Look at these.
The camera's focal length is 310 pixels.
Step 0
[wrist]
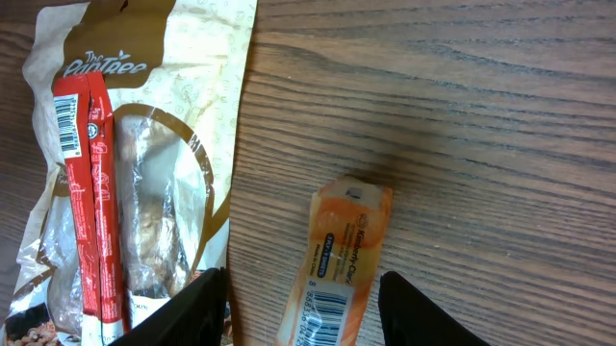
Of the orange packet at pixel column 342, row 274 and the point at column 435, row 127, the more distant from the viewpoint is the point at column 435, row 127.
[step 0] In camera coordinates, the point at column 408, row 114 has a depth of 0.138 m.
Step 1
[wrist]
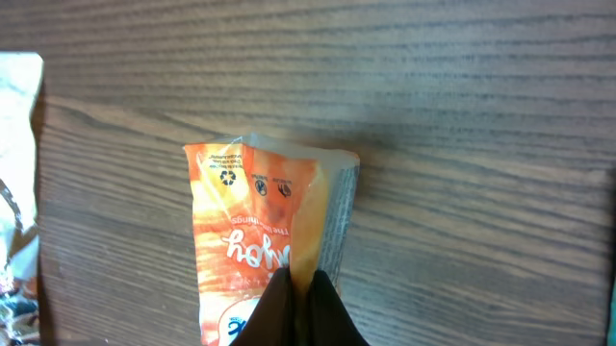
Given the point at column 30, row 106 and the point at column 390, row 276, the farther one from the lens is the point at column 30, row 106.
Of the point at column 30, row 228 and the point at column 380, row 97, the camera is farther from the point at column 30, row 228.
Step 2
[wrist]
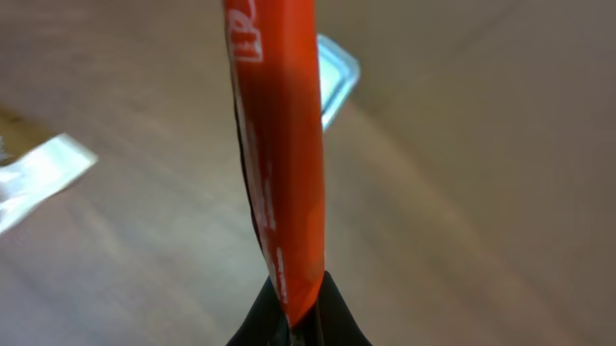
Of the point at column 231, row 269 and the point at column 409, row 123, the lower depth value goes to the point at column 231, row 269.
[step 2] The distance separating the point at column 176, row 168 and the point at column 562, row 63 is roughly 0.431 m.
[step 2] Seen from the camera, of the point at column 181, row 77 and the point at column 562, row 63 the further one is the point at column 181, row 77.
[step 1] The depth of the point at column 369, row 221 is 0.165 m.
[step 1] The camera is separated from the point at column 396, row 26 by 0.152 m.
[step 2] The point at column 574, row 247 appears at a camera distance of 0.450 m.
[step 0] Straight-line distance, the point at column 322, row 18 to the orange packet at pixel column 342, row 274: 0.115 m.
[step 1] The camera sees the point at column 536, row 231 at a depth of 0.147 m.
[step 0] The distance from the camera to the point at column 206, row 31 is 0.149 m.
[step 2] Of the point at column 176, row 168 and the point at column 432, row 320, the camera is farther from the point at column 432, row 320.
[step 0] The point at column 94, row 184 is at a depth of 0.151 m.
